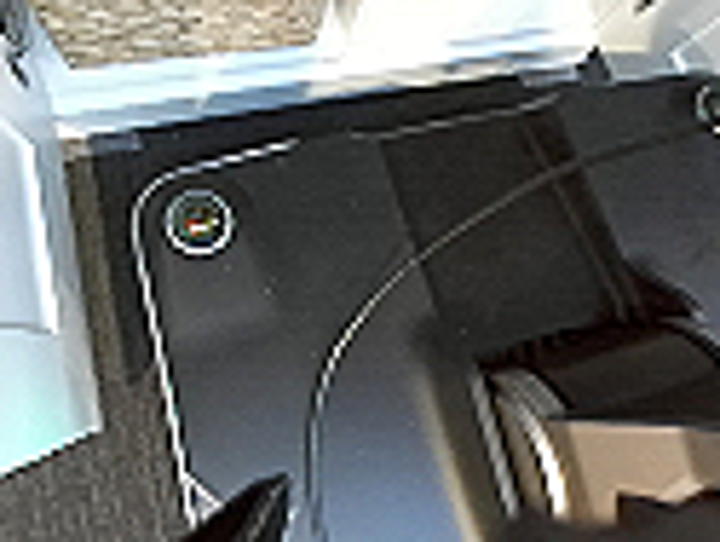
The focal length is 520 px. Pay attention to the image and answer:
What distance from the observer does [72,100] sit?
61.1 cm

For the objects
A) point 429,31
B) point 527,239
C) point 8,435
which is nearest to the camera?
point 8,435

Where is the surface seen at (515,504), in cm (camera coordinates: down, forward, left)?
(17.2, 37.6, -11.4)

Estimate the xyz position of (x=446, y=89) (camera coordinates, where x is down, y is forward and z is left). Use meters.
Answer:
(-0.279, 0.804, -0.133)

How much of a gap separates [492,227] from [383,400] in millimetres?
210

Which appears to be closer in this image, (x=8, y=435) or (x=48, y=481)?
(x=8, y=435)

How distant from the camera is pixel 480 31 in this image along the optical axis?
75.2 centimetres

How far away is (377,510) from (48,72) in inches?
23.55

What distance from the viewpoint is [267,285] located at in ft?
1.39

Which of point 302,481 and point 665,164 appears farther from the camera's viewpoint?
point 665,164

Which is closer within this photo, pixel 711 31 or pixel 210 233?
pixel 210 233

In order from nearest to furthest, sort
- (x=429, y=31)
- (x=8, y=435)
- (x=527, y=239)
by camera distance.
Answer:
(x=8, y=435), (x=527, y=239), (x=429, y=31)

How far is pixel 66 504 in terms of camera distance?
1.966 ft

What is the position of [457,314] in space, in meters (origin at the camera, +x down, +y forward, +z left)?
(0.040, 0.471, -0.089)

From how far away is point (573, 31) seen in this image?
0.79m

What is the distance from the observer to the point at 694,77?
1.852ft

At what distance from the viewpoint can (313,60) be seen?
686 mm

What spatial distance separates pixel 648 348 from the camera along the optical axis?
38.5 centimetres

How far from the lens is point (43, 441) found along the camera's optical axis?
15.93 inches

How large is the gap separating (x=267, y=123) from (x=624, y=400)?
0.57m

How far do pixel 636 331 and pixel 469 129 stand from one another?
26.3 centimetres

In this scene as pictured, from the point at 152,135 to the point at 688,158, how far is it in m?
0.64

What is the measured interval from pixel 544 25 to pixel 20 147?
2.324ft
